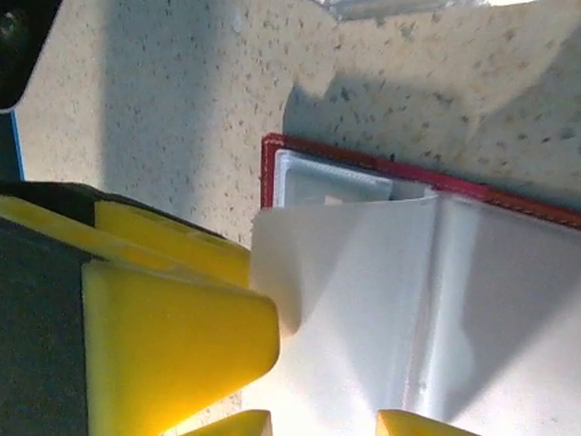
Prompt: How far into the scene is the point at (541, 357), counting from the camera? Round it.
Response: The depth is 5 in.

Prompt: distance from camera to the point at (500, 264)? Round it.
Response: Roughly 5 in from the viewpoint.

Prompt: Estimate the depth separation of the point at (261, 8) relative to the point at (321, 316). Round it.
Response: 3 in, approximately.

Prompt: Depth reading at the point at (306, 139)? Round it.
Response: Approximately 8 in.

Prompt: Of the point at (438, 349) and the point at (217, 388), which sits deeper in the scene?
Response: The point at (438, 349) is the farther one.

